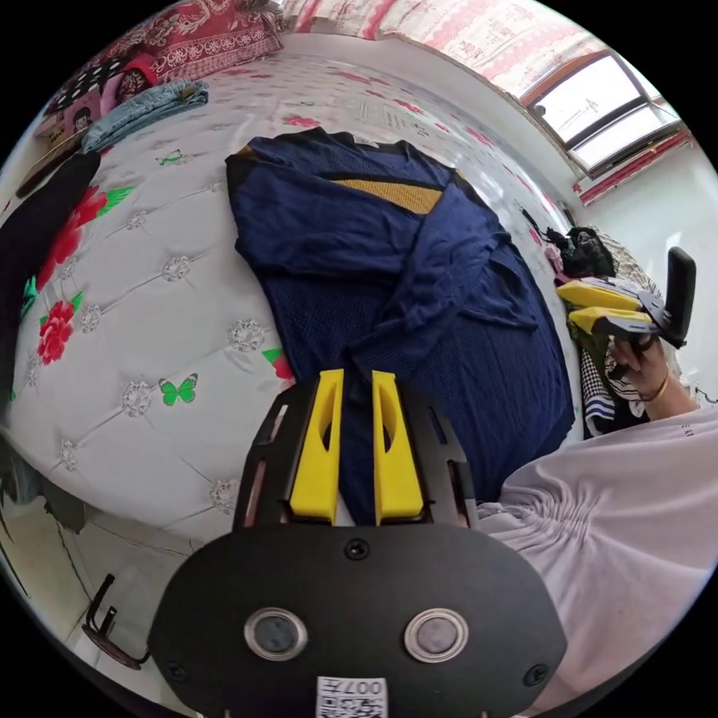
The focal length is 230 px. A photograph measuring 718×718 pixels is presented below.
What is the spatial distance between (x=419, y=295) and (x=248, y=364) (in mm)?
224

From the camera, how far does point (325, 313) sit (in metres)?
0.248

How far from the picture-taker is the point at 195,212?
8.76 inches

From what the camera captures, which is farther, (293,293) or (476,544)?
(293,293)

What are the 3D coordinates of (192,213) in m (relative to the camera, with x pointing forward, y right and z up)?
(0.221, -0.223, 0.199)

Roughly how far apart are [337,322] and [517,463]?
0.362 metres

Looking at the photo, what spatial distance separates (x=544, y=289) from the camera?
51.7 centimetres

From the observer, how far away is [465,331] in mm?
315

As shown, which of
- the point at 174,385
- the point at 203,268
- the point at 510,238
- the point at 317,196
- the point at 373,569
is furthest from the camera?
the point at 510,238

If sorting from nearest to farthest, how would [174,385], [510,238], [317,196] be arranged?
[174,385] → [317,196] → [510,238]

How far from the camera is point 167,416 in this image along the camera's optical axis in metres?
0.164

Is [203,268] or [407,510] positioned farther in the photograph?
[203,268]

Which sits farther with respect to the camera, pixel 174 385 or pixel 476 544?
pixel 174 385

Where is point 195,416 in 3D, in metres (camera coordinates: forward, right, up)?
(0.176, -0.153, -0.051)

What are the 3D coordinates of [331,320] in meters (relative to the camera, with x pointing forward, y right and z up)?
(0.248, -0.031, 0.043)

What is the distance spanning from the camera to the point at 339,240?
0.266 m

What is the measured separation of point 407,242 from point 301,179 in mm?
189

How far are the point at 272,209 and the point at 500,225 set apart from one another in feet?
1.834

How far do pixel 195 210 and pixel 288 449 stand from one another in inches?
13.38

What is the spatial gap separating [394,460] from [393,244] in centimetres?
30.7

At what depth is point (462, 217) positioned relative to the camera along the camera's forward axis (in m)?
0.410

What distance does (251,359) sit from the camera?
212 mm

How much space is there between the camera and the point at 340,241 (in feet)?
0.874
